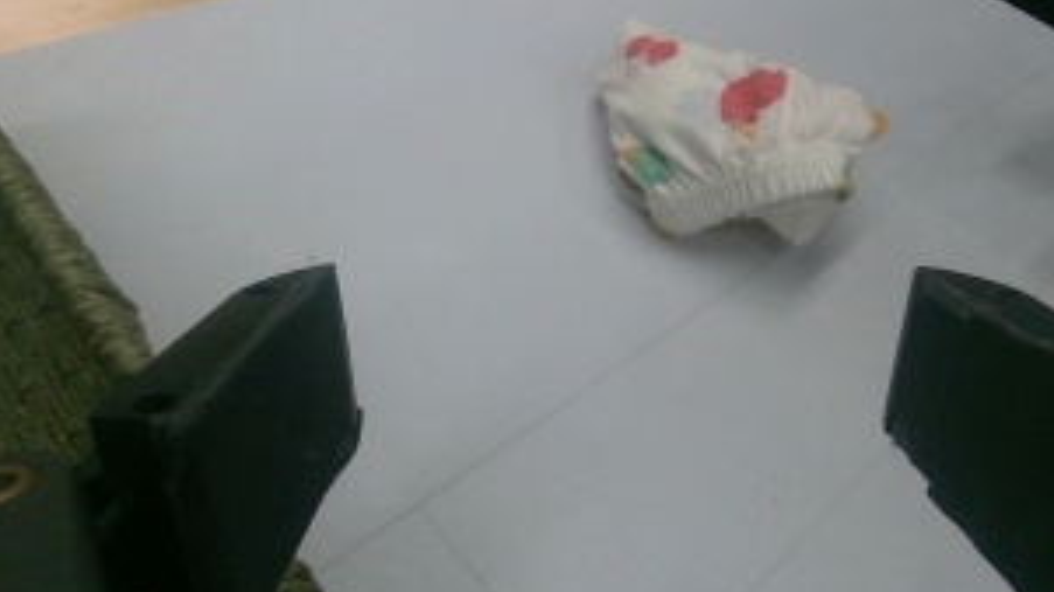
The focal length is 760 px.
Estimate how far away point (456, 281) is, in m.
0.303
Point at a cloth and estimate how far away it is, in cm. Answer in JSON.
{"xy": [740, 138], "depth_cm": 31.0}
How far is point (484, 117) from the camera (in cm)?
36.7
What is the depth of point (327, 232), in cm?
30.9
